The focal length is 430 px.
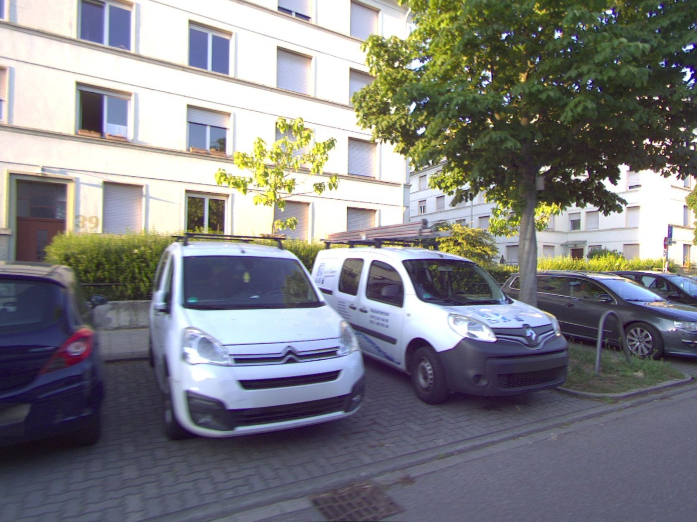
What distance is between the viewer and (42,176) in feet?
45.3

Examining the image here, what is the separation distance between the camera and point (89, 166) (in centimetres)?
1437

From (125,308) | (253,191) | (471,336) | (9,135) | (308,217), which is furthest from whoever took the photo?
(308,217)

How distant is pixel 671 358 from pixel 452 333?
17.9 ft

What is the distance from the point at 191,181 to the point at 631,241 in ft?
117

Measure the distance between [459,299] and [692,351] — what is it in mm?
4562

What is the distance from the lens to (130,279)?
884 centimetres

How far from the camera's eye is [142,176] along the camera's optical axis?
597 inches

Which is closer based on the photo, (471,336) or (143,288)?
(471,336)

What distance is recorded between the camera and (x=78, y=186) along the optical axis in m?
14.2

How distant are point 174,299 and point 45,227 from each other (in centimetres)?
1298

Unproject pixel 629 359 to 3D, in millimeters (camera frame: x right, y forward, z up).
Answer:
(4152, 6227, -1407)

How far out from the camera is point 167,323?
3.76 metres

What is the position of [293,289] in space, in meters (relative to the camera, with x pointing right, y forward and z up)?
(-0.59, 4.65, -0.30)

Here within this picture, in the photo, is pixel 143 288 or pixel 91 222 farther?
pixel 91 222

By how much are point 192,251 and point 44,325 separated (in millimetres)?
1777

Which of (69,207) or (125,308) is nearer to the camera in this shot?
(125,308)

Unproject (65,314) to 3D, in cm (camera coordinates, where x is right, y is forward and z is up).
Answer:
(-228, 351, -42)

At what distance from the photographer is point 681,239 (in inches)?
1372

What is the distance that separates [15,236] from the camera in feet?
45.2

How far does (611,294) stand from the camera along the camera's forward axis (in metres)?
8.09

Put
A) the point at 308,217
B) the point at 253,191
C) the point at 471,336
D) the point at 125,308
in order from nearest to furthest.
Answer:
the point at 471,336
the point at 125,308
the point at 253,191
the point at 308,217

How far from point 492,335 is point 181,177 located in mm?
13996
